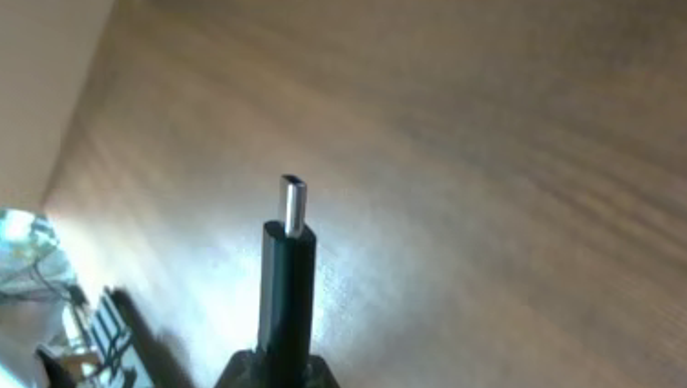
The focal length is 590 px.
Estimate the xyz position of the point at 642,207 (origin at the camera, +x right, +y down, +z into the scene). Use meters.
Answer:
(0.152, 0.007, 0.318)

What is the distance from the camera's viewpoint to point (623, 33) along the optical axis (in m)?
0.340

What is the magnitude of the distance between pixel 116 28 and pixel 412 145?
62.9 cm

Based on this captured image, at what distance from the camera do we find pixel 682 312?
29.8 centimetres

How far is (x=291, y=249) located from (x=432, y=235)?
0.319 meters

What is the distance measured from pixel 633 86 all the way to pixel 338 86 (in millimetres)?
231

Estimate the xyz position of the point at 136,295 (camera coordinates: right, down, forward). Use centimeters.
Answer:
(-23.9, 11.6, 66.8)

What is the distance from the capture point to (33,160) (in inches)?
35.58

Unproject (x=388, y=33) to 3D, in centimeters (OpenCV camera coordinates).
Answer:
(3.4, -12.6, 46.7)

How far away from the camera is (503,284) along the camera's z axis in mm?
363

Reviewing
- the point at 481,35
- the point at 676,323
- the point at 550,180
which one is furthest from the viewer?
the point at 481,35

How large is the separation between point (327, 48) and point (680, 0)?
271 mm

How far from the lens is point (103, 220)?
766mm

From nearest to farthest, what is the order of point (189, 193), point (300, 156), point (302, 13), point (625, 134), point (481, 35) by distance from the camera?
point (625, 134) < point (481, 35) < point (300, 156) < point (302, 13) < point (189, 193)

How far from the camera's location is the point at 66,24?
33.73 inches

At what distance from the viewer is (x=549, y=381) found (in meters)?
0.335

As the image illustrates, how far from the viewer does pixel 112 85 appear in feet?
2.737

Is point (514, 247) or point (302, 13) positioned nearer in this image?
point (514, 247)

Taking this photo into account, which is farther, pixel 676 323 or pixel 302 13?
pixel 302 13

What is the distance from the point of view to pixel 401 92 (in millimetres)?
446

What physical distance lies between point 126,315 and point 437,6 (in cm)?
48.4

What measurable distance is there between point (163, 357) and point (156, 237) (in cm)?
13.5

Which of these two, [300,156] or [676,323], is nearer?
[676,323]
